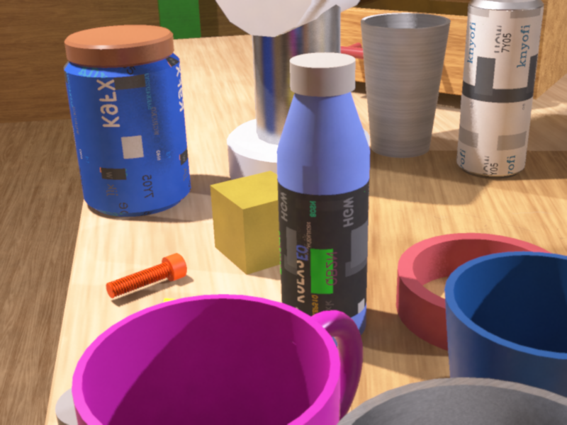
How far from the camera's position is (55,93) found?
3225 mm

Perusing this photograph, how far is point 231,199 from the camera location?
1.458ft

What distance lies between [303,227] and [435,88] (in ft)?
0.97

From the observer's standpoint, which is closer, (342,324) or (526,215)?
(342,324)

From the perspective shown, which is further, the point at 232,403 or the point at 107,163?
the point at 107,163

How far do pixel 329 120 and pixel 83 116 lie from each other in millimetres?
234

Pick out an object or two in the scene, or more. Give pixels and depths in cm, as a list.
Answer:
- cup (402,79): 58.3 cm
- bottle (324,190): 33.8 cm

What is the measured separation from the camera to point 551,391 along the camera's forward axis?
223 mm

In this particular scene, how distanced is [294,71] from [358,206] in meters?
0.07

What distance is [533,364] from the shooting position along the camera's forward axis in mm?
220

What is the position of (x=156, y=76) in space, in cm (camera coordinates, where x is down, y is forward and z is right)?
(-9.2, 49.4, -8.6)

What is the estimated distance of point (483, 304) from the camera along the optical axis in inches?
10.90

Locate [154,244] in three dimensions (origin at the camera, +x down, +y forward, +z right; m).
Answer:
(0.021, 0.491, -0.086)

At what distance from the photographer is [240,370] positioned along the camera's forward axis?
0.912ft

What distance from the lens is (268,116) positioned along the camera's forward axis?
546 mm

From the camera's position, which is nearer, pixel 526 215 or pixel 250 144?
pixel 526 215

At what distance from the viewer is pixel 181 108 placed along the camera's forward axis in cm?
52.6

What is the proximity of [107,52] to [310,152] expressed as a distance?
0.21 meters
